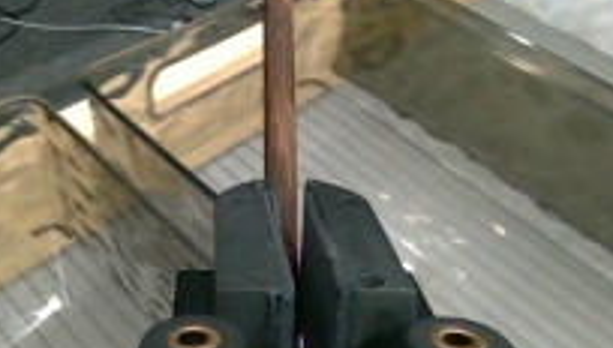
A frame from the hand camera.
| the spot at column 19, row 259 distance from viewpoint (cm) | 26.7 |
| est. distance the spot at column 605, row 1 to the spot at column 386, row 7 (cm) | 17.4 |
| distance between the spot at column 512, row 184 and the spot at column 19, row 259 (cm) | 23.5 |
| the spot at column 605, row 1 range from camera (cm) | 42.8 |
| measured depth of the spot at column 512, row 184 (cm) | 33.4 |
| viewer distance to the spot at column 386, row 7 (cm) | 33.3 |
